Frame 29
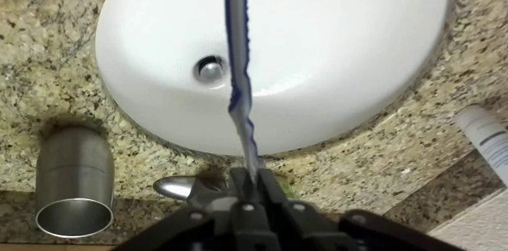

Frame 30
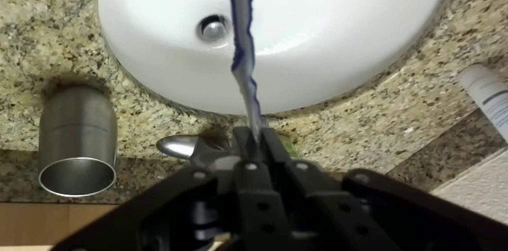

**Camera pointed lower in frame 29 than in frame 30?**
no

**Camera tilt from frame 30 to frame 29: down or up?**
up

